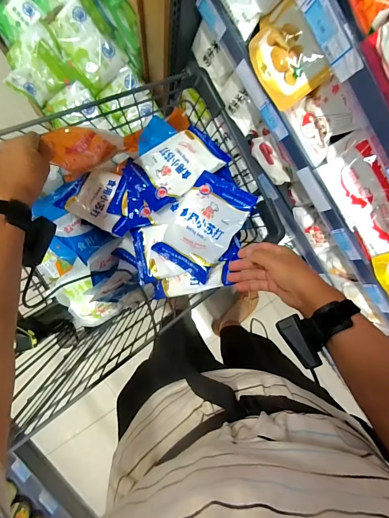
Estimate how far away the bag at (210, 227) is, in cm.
56.9
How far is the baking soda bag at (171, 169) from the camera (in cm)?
61.5
